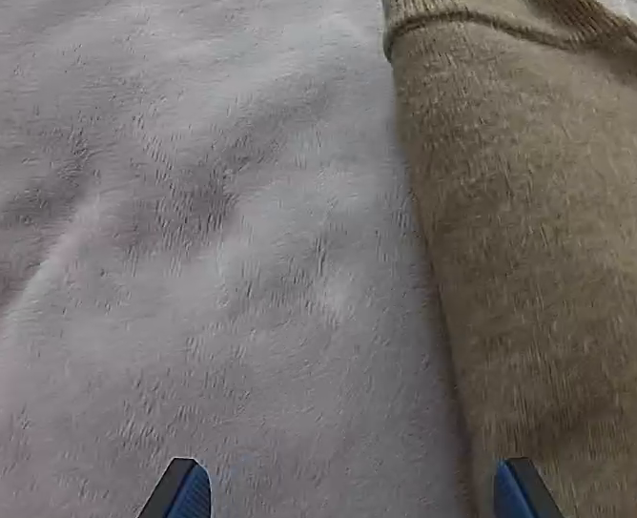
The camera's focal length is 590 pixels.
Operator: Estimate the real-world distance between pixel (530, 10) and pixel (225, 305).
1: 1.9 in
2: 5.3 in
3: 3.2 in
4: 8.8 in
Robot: 2: 5.3 in
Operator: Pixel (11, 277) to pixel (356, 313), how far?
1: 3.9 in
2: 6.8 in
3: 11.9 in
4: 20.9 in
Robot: 1: 3.9 in
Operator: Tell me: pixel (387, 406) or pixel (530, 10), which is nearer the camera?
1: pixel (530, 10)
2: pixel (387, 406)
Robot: 2: pixel (387, 406)
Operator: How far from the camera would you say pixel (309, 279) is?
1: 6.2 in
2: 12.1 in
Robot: 1: 6.2 in
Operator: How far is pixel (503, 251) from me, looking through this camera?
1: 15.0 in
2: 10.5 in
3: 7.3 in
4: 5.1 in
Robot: 4: 5.1 in
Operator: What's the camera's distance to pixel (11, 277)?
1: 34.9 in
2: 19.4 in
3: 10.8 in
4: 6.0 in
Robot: 4: 6.0 in
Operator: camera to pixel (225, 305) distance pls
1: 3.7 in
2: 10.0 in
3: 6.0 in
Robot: 3: 6.0 in
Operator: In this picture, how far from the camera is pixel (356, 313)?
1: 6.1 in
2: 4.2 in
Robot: 1: 6.1 in
